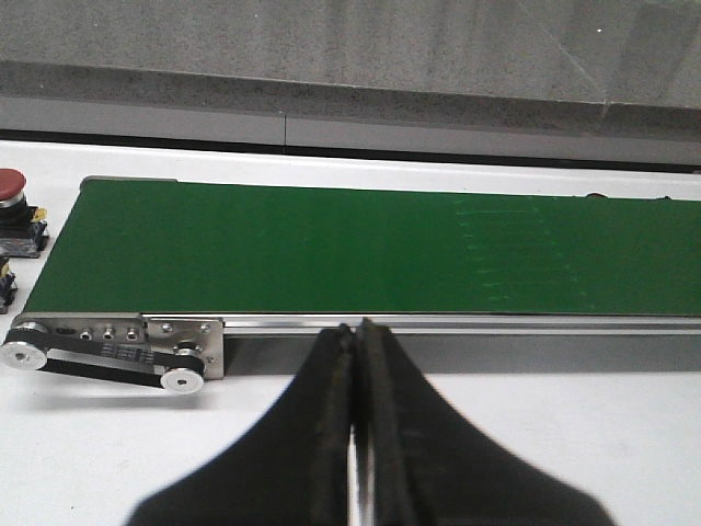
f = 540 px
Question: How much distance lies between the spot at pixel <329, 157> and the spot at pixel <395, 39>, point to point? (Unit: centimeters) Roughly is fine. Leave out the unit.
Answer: 19

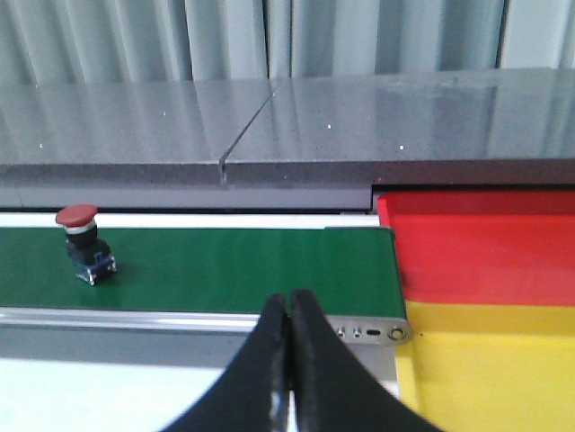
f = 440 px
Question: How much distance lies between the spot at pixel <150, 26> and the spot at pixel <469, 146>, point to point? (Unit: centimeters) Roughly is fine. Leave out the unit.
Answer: 99

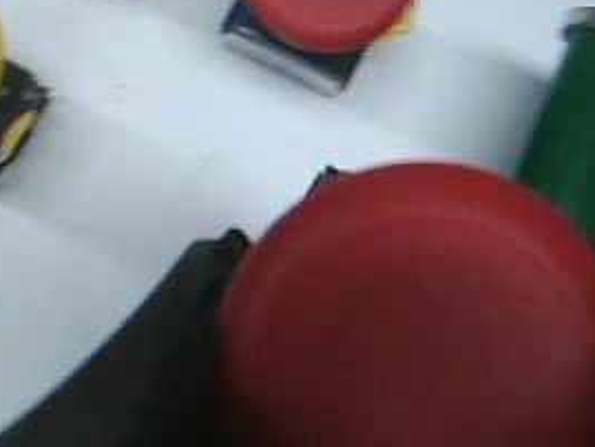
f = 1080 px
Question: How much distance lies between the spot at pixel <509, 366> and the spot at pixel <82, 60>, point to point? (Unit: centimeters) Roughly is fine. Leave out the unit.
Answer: 21

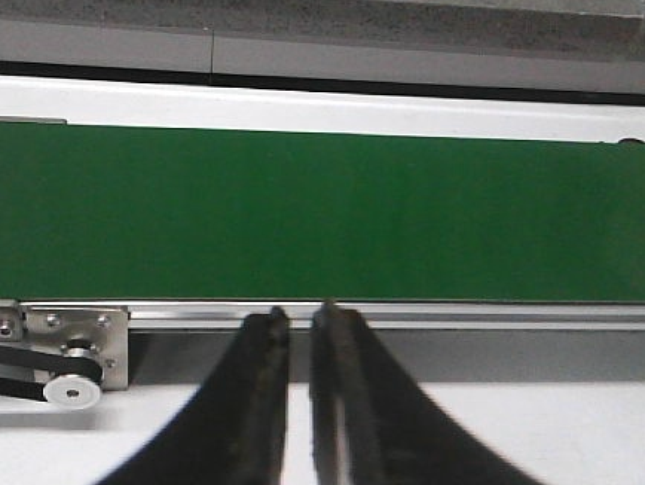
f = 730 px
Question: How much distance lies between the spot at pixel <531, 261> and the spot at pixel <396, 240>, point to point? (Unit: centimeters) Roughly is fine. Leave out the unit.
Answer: 8

